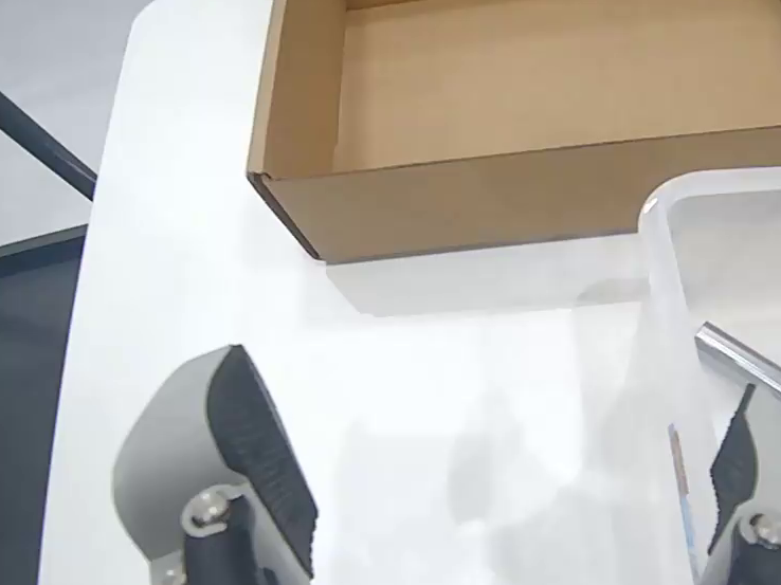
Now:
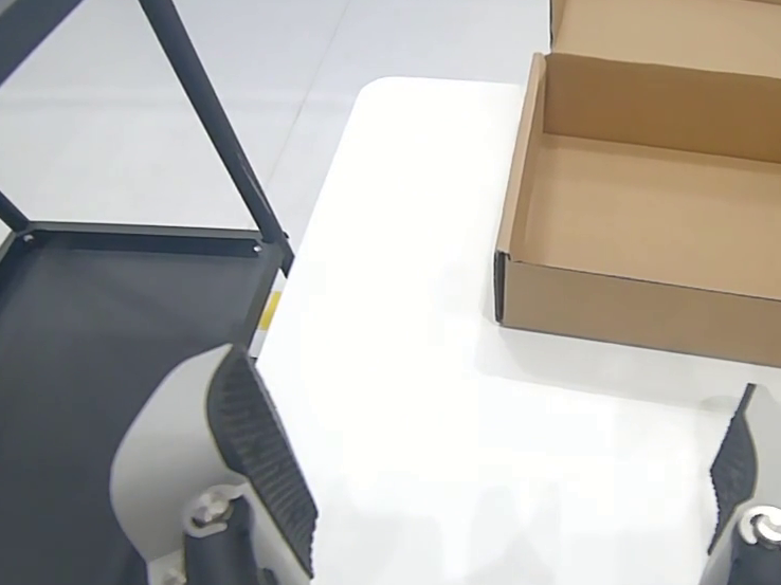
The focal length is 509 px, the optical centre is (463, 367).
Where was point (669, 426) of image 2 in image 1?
[542, 334]
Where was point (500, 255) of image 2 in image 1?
[256, 177]
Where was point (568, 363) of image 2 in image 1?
[409, 289]
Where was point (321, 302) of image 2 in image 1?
[124, 291]
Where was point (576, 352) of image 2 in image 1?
[416, 273]
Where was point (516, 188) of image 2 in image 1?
[273, 91]
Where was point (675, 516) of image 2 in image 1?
[554, 442]
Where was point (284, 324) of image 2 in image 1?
[89, 328]
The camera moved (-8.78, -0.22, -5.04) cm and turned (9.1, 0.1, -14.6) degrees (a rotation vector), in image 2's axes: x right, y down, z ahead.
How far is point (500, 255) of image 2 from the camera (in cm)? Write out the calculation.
In image 1: (256, 177)
Lens distortion: small
With the camera's turn undone = (256, 177) rotated by (-9.1, -0.1, 14.6) degrees = (308, 221)
Parallax in x = 308 - 500 = -192 px
Pixels from centre = 308 - 463 = -155 px
Depth = (focal length × move right - pixels from centre × move ahead) / parallax = (509 × (-8.78) - (-155) × (-5.04)) / (-192) = (-4469.02 - 781.2) / (-192) = -5250.22 / (-192) = 27.3 cm
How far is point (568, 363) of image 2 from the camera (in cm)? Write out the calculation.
In image 1: (409, 289)
Lens distortion: small
With the camera's turn undone = (409, 289) rotated by (-9.1, -0.1, 14.6) degrees = (420, 359)
Parallax in x = 420 - 568 = -148 px
Pixels from centre = 420 - 463 = -43 px
Depth = (focal length × move right - pixels from centre × move ahead) / parallax = (509 × (-8.78) - (-43) × (-5.04)) / (-148) = (-4469.02 - 216.72) / (-148) = -4685.74 / (-148) = 31.7 cm
